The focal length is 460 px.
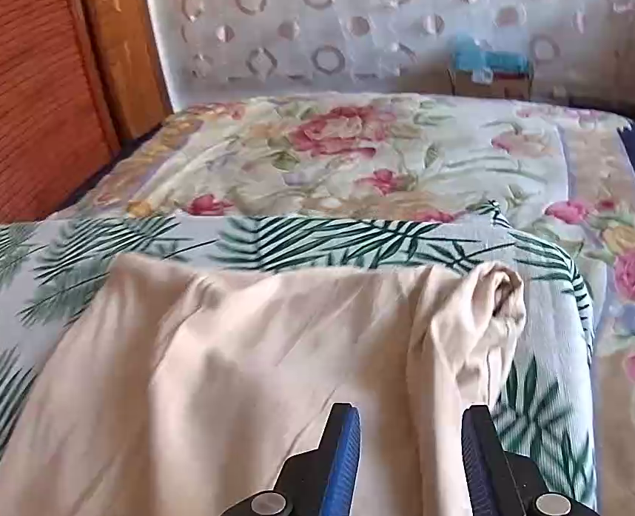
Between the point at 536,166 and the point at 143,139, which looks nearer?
the point at 536,166

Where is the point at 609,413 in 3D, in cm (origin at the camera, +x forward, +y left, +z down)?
(39.6, -30.7, 16.4)

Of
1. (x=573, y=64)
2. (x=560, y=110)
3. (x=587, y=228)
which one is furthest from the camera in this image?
(x=573, y=64)

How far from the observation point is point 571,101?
152.4cm

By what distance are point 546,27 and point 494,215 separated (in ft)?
4.20

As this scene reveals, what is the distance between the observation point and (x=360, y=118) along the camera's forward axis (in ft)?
3.72

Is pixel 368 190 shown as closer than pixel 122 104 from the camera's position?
Yes

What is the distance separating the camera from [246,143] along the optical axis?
3.690 feet

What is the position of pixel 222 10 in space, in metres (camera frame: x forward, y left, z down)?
(1.842, 0.476, -1.114)

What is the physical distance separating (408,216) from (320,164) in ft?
0.97

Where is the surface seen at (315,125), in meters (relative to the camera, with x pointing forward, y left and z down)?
(1.143, 0.013, -0.338)

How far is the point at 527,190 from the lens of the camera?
29.79 inches

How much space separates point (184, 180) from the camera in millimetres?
1010

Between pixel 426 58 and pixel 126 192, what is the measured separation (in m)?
1.32

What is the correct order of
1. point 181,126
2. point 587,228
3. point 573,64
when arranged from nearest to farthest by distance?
point 587,228 < point 181,126 < point 573,64

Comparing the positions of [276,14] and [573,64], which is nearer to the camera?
[573,64]

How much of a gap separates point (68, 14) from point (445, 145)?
1.10m

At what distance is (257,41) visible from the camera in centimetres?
189.6

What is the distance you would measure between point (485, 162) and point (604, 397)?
0.57 metres

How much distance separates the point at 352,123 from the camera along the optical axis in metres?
1.11

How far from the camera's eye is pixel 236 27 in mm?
1877

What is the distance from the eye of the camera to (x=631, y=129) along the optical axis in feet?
3.12

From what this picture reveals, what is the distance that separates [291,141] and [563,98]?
115.1 centimetres
